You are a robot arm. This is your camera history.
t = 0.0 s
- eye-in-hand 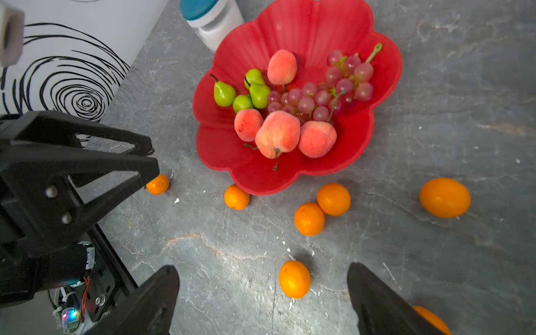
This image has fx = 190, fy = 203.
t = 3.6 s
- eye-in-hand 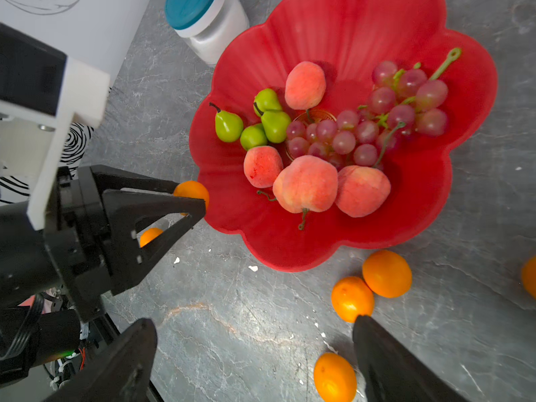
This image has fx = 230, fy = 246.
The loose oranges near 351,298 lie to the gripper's right.
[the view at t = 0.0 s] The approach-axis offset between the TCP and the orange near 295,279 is 54 millimetres.
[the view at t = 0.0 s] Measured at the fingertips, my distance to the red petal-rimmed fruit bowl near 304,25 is 290 millimetres.
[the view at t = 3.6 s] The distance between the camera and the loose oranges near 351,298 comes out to 172 millimetres.
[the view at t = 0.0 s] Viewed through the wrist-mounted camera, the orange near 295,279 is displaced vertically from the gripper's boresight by 87 millimetres down.
